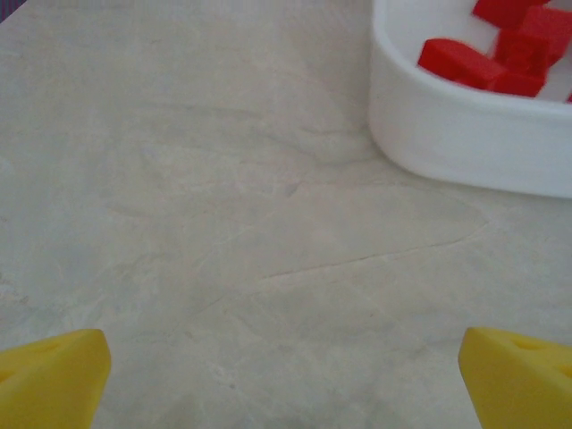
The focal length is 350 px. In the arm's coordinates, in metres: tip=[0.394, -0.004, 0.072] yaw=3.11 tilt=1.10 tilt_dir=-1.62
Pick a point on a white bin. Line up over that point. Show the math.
White bin: at (465, 152)
Spot straight below the gripper: (279, 388)
Offset right in the image ≈ 0.086 m
Offset up in the image ≈ 0.093 m
Image right, in the arm's axes = (cos(yaw), sin(yaw)) = (cos(3.11), sin(3.11)) = (-1.000, 0.032)
Image up, in the arm's axes = (-sin(yaw), cos(yaw)) = (-0.032, -1.000)
Move = offset right × image right + offset up × image up = 0.086 × (-1.000, 0.032) + 0.093 × (-0.032, -1.000) = (-0.089, -0.090) m
Target = tip + move = (0.394, -0.004) + (-0.089, -0.090) = (0.305, -0.094) m
Distance to move = √((-0.089)² + (-0.090)²) = 0.127 m
Lined up already (within 0.02 m)? 0.127 ≥ 0.02, so no
